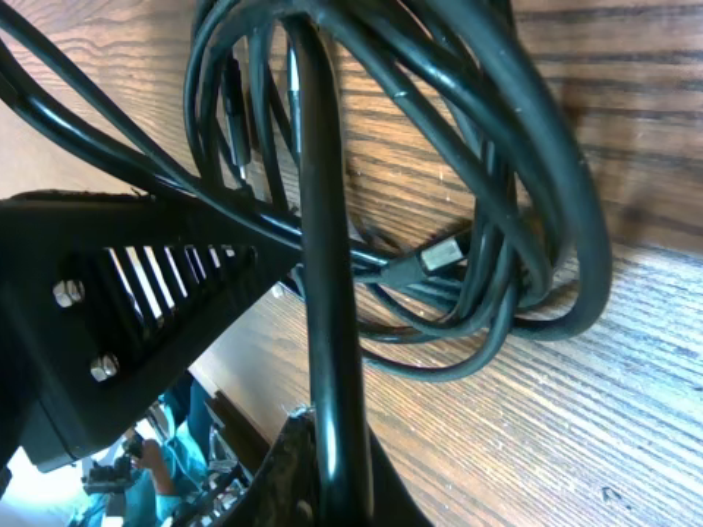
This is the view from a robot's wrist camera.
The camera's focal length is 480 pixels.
1. Estimate the distance from the camera to the point at <434, 133>.
~82 mm
2. Calculate the distance from the point at <369, 129> to the point at <369, 107>.
~6 mm
3. Looking at this photo, is the point at <369, 107> or the point at <655, 155> farther from where the picture was taken?
the point at <369, 107>
4. distance the point at <72, 365> and the point at <246, 337>
~207 mm
